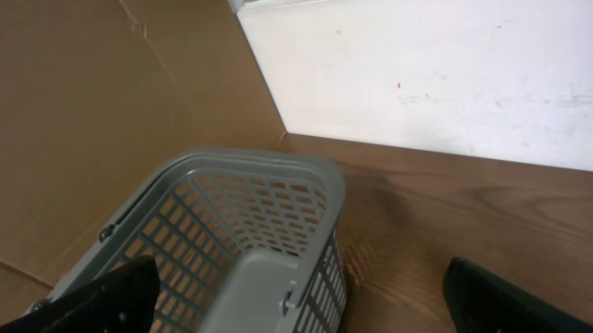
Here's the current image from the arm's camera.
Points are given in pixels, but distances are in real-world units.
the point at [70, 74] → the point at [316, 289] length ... 455 mm
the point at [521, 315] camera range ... 62 mm
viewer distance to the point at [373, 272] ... 528 mm
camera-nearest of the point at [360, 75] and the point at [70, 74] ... The point at [70, 74]
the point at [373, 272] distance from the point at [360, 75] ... 391 mm
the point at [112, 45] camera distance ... 474 mm
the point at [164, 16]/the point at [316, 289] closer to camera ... The point at [316, 289]
